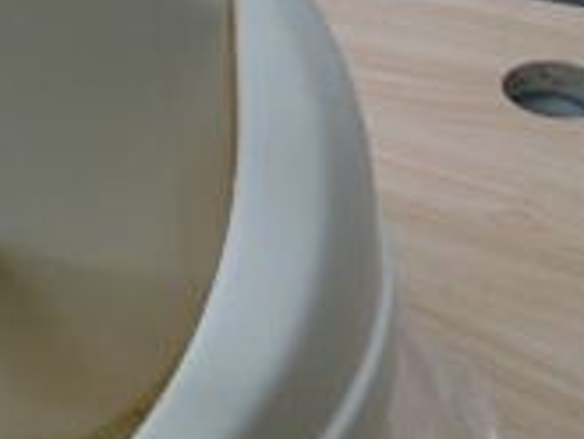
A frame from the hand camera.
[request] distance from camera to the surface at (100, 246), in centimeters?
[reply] 10.7 centimeters from the camera.
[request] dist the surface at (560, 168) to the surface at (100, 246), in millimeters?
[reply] Roughly 264 millimeters.
